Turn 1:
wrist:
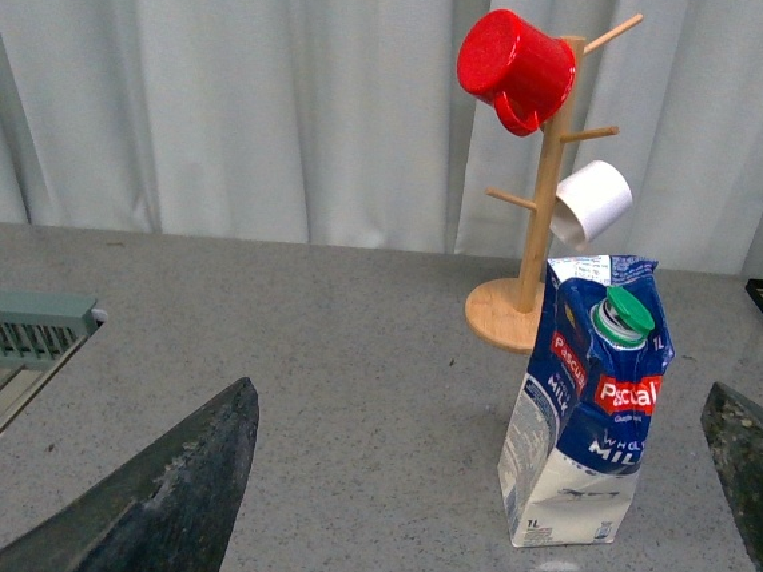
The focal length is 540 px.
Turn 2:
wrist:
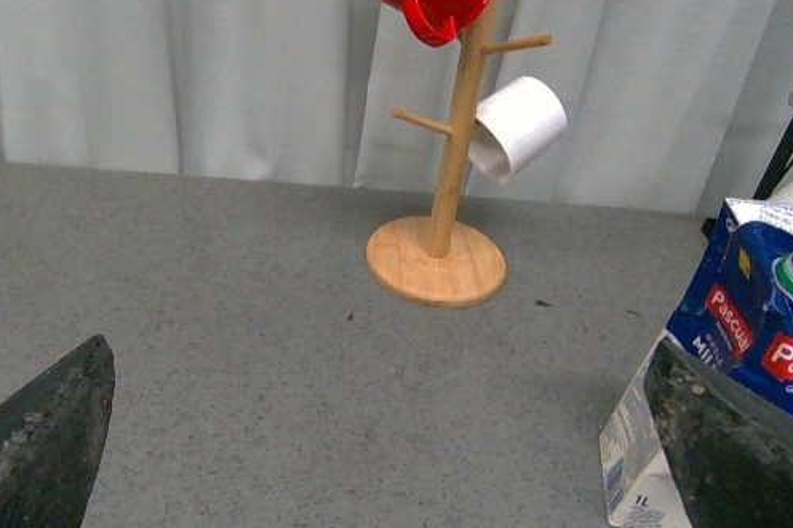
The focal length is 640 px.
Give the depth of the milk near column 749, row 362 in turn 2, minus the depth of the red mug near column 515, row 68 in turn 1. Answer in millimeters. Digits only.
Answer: -98
